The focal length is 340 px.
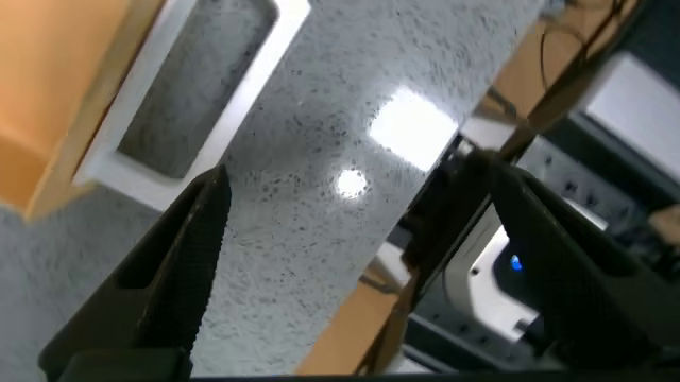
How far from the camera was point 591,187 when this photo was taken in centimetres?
31.3

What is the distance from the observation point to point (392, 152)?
9.42 inches

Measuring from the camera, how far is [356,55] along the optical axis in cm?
21.9

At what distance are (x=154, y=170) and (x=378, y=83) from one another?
15.7cm

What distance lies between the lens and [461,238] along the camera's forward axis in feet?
1.050

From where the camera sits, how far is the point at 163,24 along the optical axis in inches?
6.73

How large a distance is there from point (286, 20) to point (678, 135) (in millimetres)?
327

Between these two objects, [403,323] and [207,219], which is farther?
[403,323]

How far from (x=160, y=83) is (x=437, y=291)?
11.28 inches

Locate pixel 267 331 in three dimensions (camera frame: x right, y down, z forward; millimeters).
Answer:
(-51, 110, 264)

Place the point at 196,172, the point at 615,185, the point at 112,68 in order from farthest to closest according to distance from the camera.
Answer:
the point at 615,185
the point at 196,172
the point at 112,68

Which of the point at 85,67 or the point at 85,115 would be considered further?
the point at 85,67

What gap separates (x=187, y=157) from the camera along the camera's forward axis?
222 millimetres

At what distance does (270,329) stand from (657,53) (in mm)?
365

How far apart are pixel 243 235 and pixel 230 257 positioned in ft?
0.065

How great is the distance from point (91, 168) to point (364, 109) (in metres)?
0.163

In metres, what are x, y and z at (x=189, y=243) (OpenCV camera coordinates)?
(-0.036, 0.013, 0.085)

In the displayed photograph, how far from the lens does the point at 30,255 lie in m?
0.226

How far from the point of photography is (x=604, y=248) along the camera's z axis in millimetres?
86

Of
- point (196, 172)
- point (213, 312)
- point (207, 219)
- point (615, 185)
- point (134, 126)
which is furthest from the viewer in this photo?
point (615, 185)

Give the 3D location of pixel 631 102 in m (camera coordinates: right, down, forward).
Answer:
(0.236, -0.069, 0.269)

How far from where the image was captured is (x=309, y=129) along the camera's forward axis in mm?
228
